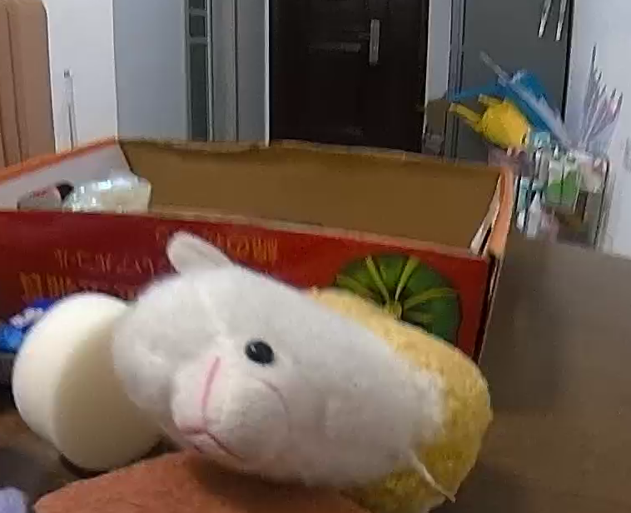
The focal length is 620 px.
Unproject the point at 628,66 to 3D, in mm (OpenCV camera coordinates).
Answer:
(948, -639, 1678)

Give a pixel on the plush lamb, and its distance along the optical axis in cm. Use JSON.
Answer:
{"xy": [261, 387], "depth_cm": 12.7}

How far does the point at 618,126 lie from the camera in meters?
1.780

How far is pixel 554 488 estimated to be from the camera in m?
0.213

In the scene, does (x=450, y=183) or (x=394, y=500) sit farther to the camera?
(x=450, y=183)

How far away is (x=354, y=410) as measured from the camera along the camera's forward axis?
0.137 m

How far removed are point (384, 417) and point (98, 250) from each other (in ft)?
0.632

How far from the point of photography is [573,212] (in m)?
1.882

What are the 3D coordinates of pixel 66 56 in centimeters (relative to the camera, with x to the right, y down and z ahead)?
(-112.0, -100.4, 266.7)

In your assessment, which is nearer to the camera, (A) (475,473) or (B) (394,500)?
(B) (394,500)

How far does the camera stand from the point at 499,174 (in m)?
0.436

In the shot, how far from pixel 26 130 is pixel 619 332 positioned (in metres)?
0.535

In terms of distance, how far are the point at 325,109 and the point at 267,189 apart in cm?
442.5

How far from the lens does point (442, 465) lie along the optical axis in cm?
17.2

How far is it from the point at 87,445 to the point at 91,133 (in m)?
2.839

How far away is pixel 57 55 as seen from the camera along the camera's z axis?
2.675m

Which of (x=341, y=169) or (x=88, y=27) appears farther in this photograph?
(x=88, y=27)

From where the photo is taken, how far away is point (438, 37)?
4419 mm
